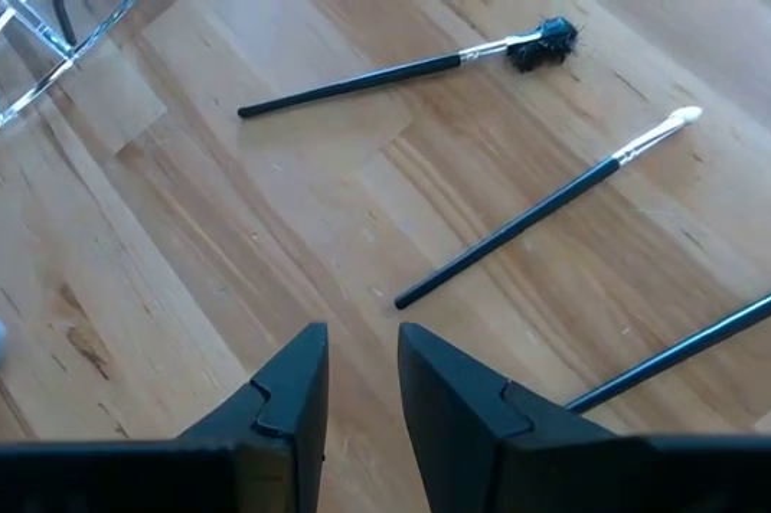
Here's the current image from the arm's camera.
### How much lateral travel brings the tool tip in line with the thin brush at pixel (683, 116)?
13.6 centimetres to the right

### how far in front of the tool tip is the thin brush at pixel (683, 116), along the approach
About 10.2 centimetres

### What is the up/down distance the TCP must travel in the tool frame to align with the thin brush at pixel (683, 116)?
4.5 centimetres up

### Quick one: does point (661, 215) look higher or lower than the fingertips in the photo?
Higher

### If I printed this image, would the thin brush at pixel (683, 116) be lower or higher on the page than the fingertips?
Higher

